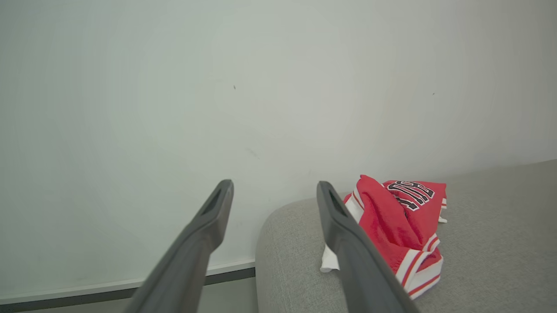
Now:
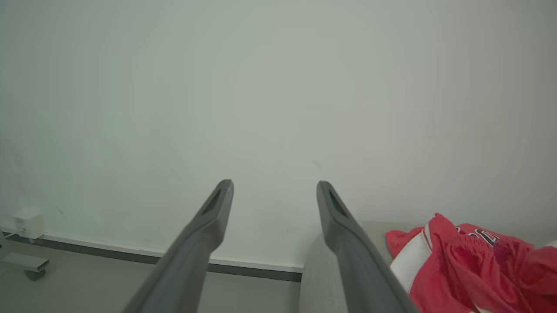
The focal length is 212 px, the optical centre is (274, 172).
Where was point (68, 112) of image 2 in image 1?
out of view
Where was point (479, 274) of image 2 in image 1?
[408, 219]
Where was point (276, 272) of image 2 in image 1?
[235, 272]
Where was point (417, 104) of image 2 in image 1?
[333, 75]
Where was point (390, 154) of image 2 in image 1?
[319, 128]
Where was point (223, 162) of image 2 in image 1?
[145, 168]
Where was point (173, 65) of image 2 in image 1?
[54, 63]
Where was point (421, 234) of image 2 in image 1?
[352, 198]
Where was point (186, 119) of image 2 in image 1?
[85, 125]
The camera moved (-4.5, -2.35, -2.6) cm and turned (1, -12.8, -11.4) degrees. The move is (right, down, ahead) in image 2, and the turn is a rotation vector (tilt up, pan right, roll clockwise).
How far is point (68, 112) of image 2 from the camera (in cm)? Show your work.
In image 1: out of view, so can't triangulate
Estimated depth ≈ 62.5 cm
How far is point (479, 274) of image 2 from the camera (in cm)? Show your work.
In image 1: (408, 219)
Lens distortion: too large to triangulate
Estimated depth ≈ 23.1 cm
